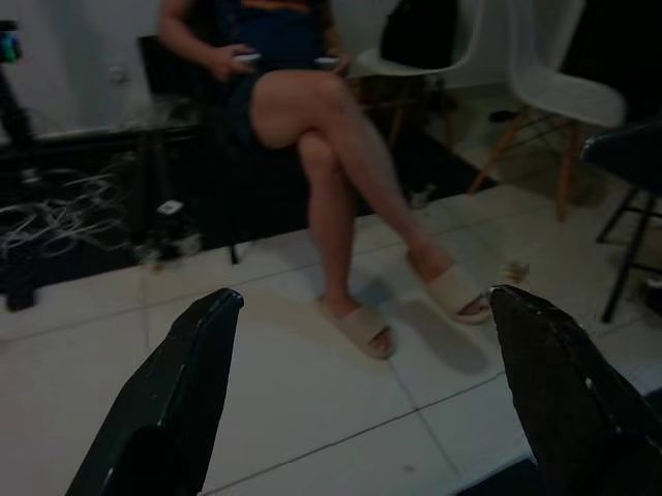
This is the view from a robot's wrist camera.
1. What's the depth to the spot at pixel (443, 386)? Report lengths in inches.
38.8
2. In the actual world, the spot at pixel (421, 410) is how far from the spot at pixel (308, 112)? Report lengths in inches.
27.4
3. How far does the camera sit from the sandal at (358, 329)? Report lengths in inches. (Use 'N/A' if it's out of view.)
41.0
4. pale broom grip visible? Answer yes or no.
No.
